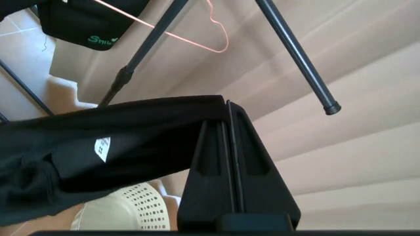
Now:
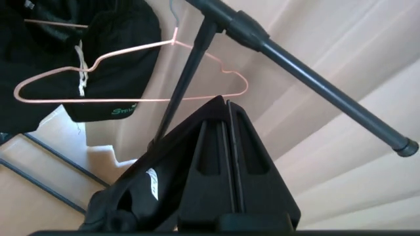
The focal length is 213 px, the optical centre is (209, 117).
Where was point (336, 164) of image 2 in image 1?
[282, 146]
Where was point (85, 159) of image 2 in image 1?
[42, 88]
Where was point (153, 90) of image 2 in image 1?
[138, 31]
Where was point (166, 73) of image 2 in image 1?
[156, 16]
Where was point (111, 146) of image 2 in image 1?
[76, 83]
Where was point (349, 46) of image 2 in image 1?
[323, 38]
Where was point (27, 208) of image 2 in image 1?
out of view
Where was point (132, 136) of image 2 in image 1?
[102, 78]
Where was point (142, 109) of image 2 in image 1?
[122, 47]
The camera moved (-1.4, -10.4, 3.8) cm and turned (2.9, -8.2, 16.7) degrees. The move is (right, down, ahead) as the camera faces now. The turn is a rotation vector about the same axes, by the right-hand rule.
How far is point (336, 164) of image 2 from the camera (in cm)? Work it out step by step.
Match in image 1: (282, 146)
Lens distortion: small
Corrected for the turn = (282, 146) rotated by (-2.9, 8.2, -16.7) degrees = (326, 131)
Shift in y = 131 - 164 = -33 px
Pixels from centre = 131 - 117 = 14 px
Depth = (focal length · move down - pixels from centre · move ahead) / shift = (213 · (-10.4) - 14 · 3.8) / (-33) = (-2215.2 - 53.2) / (-33) = -2268.4 / (-33) = 68.7 cm
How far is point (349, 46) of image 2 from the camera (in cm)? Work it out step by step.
Match in image 1: (323, 38)
Lens distortion: small
Corrected for the turn = (323, 38) rotated by (-2.9, 8.2, -16.7) degrees = (333, 8)
Shift in y = 8 - 46 = -38 px
Pixels from centre = 8 - 117 = -109 px
Depth = (focal length · move down - pixels from centre · move ahead) / shift = (213 · (-10.4) - (-109) · 3.8) / (-38) = (-2215.2 - (-414.2)) / (-38) = -1801 / (-38) = 47.4 cm
